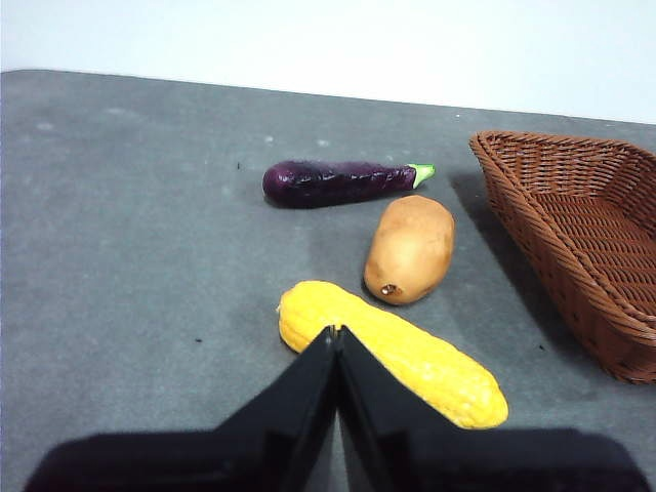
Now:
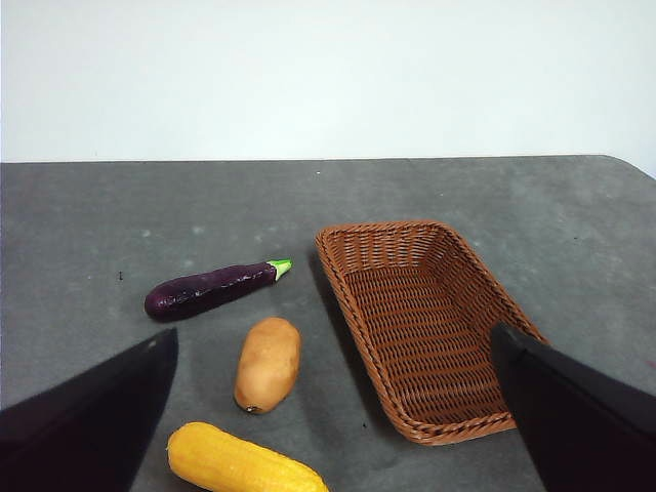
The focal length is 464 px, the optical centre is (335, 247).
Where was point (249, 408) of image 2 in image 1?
[385, 289]
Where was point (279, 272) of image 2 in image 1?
[419, 176]
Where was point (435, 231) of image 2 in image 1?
[624, 153]
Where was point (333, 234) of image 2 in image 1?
[491, 138]
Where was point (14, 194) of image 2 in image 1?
[143, 97]
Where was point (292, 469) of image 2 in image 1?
[452, 353]
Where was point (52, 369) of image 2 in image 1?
[153, 227]
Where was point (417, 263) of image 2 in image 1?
[597, 196]
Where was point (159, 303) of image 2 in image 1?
[279, 178]
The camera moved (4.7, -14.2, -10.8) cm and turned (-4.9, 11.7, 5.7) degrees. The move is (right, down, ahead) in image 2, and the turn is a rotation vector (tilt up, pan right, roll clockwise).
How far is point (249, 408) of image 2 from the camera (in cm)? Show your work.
In image 1: (385, 289)
Lens distortion: small
Without the rotation = (385, 289) rotated by (4.9, -11.7, -5.7) degrees = (292, 249)
Parallax in y = 249 - 408 = -159 px
Pixels from centre = 249 - 247 = 2 px
Depth = (focal length * move down - pixels from centre * move ahead) / parallax = (464 * (-14.2) - 2 * (-10.8)) / (-159) = (-6588.8 - (-21.6)) / (-159) = -6567.2 / (-159) = 41.3 cm
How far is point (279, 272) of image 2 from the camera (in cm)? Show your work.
In image 1: (419, 176)
Lens distortion: small
Without the rotation = (419, 176) rotated by (4.9, -11.7, -5.7) degrees = (315, 133)
Parallax in y = 133 - 272 = -139 px
Pixels from centre = 133 - 247 = -114 px
Depth = (focal length * move down - pixels from centre * move ahead) / parallax = (464 * (-14.2) - (-114) * (-10.8)) / (-139) = (-6588.8 - 1231.2) / (-139) = -7820 / (-139) = 56.3 cm
